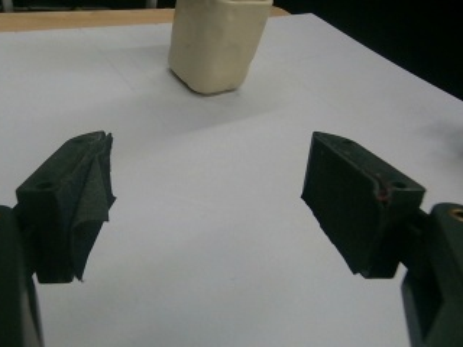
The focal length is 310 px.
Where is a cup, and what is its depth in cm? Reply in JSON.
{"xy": [219, 42], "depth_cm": 31.8}
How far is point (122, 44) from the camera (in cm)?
41.9
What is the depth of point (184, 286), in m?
0.205
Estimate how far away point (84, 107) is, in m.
0.310
